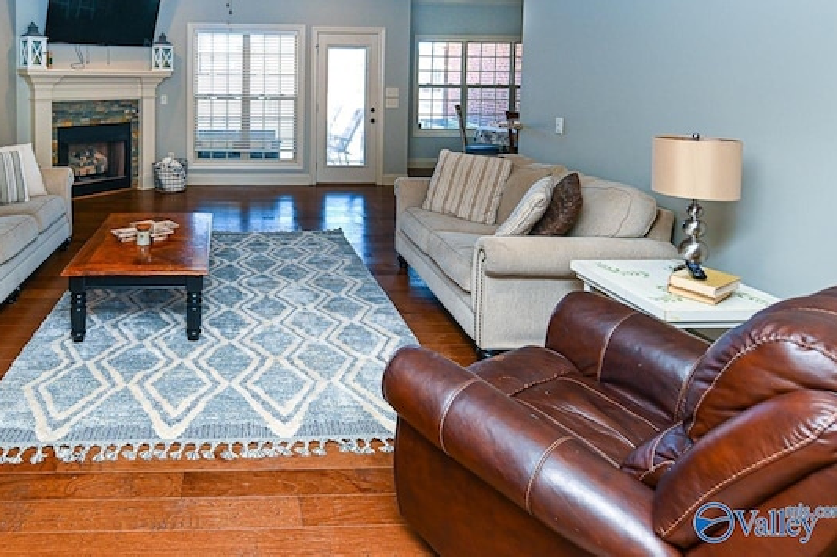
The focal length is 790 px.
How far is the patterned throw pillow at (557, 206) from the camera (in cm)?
398.8
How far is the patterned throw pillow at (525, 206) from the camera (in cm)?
394.1
